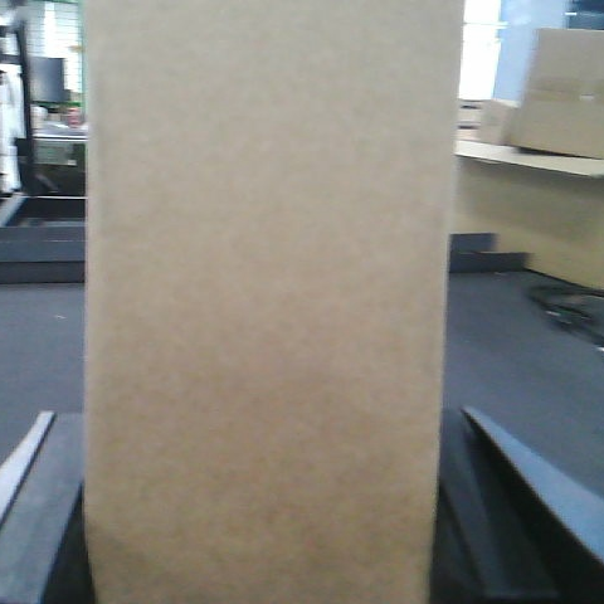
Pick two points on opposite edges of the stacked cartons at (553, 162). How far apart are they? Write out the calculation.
Physical size ~ 47.5 cm
Endpoints: (553, 30), (553, 274)
Apparent size = 274 - 30 = 244 px
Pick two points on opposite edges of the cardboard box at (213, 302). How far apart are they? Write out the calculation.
Physical size ~ 4.9 cm
Endpoints: (86, 302), (444, 302)
Apparent size = 444 - 86 = 358 px
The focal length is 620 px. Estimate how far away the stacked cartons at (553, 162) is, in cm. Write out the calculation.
Distance from the camera = focal length * physical size / apparent size = 620 * 47.5 / 244 = 120.7 cm
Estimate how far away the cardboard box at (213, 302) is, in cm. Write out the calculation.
Distance from the camera = focal length * physical size / apparent size = 620 * 4.9 / 358 = 8.5 cm
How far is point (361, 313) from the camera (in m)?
0.085
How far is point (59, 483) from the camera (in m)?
0.088
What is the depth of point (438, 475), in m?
0.090
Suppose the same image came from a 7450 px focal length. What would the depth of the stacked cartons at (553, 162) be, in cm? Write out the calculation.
Distance from the camera = focal length * physical size / apparent size = 7450 * 47.5 / 244 = 1450.3 cm
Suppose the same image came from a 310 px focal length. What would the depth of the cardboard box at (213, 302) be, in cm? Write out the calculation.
Distance from the camera = focal length * physical size / apparent size = 310 * 4.9 / 358 = 4.2 cm
